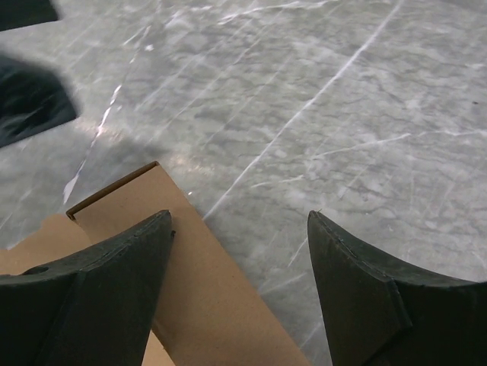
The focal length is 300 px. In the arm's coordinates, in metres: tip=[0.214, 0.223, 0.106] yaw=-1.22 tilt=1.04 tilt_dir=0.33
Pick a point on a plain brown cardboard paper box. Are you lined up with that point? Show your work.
Plain brown cardboard paper box: pixel (214, 320)
Where the gripper would land if lowered straight down: (240, 224)
Error right in the image ≈ -0.011 m
Error up in the image ≈ -0.048 m
Image right, in the arm's axes = (cos(yaw), sin(yaw)) = (cos(-1.22), sin(-1.22)) = (0.344, -0.939)
Image up, in the arm's axes = (-sin(yaw), cos(yaw)) = (0.939, 0.344)
Move = error right · image right + error up · image up = -0.011 · (0.344, -0.939) + (-0.048) · (0.939, 0.344) = (-0.049, -0.006) m
New position = tip + move = (0.214, 0.223) + (-0.049, -0.006) = (0.165, 0.217) m
Length of the move = √((-0.049)² + (-0.006)²) = 0.049 m
Lined up (within 0.02 m)? 0.049 ≥ 0.02, so no
